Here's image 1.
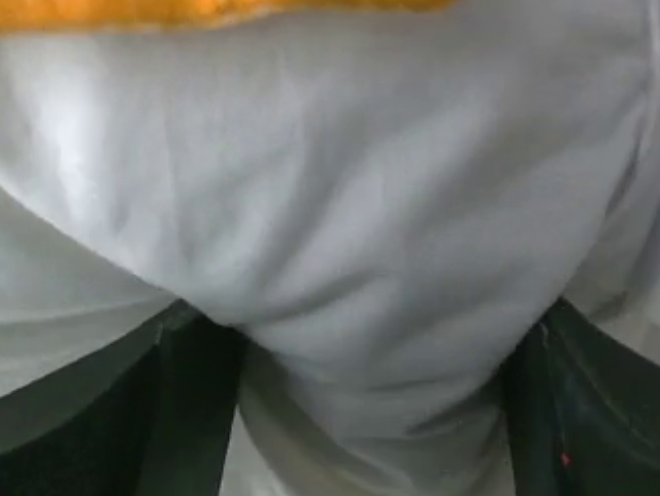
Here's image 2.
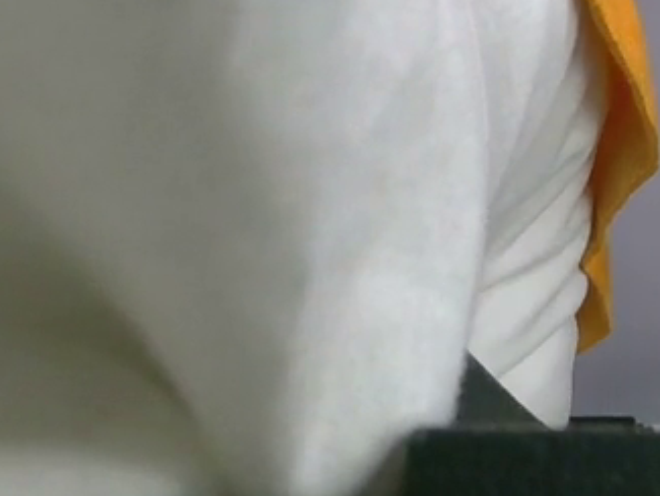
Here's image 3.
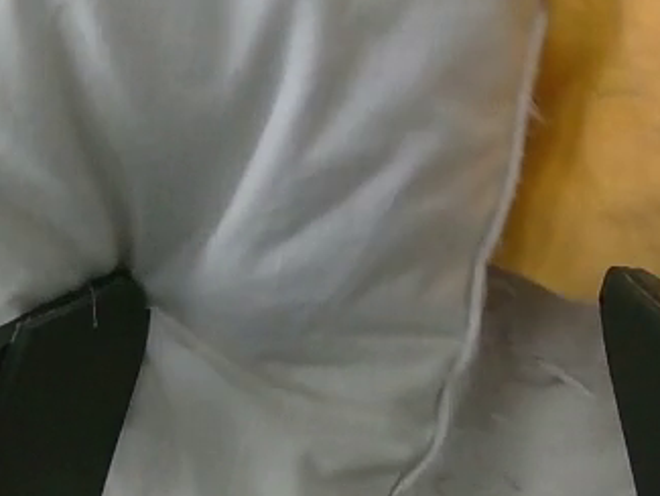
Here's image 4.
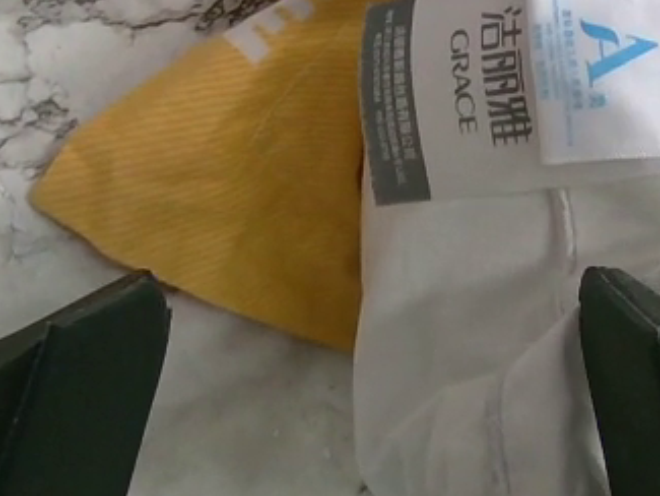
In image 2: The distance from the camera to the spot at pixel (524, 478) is 3.2 centimeters.
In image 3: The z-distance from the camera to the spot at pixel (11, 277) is 12.2 centimeters.
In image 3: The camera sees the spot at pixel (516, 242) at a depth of 18.5 centimeters.
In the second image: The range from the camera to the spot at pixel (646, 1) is 58.9 centimeters.
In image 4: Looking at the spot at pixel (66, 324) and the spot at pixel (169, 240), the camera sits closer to the spot at pixel (66, 324).
